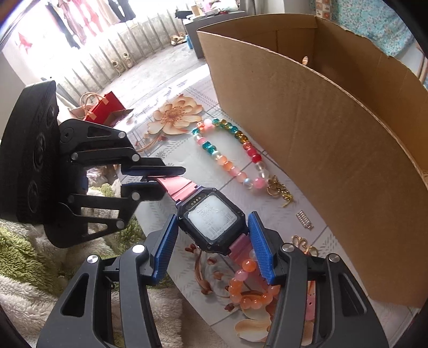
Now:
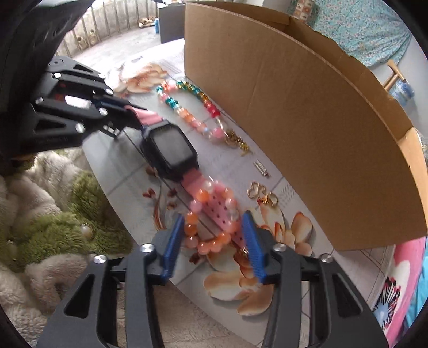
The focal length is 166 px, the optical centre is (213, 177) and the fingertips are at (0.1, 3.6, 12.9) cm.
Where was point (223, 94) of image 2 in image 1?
[263, 137]
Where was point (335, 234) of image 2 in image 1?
[373, 281]
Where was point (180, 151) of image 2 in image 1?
[221, 220]
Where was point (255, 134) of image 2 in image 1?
[299, 179]
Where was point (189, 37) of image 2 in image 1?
[212, 69]
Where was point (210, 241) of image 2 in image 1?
[245, 294]
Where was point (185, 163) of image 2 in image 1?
[230, 233]
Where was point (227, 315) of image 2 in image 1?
out of view
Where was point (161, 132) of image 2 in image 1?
[196, 204]
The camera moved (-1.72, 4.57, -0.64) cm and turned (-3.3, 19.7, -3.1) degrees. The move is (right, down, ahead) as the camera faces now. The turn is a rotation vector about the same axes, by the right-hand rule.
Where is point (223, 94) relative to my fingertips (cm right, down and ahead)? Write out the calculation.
Same point in image 1: (263, 137)
Lens distortion: too large to triangulate
Depth ≈ 17.5 cm
Right of the camera ≈ 1.2 cm
Down from the camera ≈ -9.5 cm
From the fingertips = (right, down, depth) - fingertips = (1.2, -9.5, 17.5) - (0.1, 3.6, 12.9) = (1.1, -13.1, 4.6) cm
Between the fingers? no
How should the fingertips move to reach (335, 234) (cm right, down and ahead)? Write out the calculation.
Same point in image 1: (373, 281)
Lens distortion: too large to triangulate
Depth ≈ 13.3 cm
Right of the camera ≈ 13.1 cm
Down from the camera ≈ 6.1 cm
From the fingertips = (right, down, depth) - fingertips = (13.1, 6.1, 13.3) - (0.1, 3.6, 12.9) = (13.0, 2.5, 0.4) cm
Between the fingers? no
